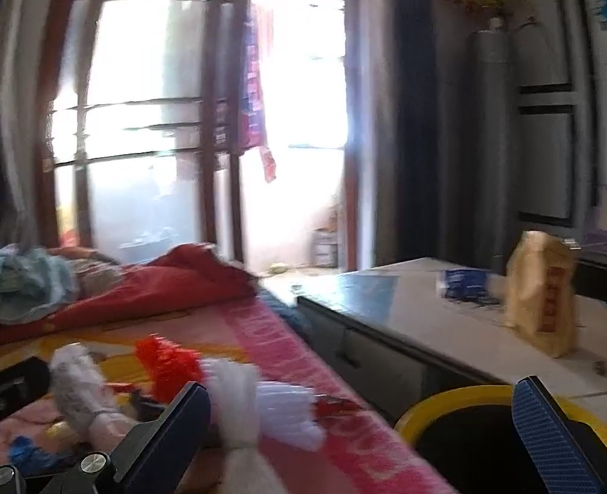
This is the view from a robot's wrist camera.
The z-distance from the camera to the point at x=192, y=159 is 178 centimeters.
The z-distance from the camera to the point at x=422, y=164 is 205 centimeters.
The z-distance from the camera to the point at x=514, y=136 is 201 centimeters.
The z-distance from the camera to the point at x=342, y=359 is 106 centimeters.
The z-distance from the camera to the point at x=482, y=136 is 204 centimeters.
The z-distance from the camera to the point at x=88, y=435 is 22 centimeters.
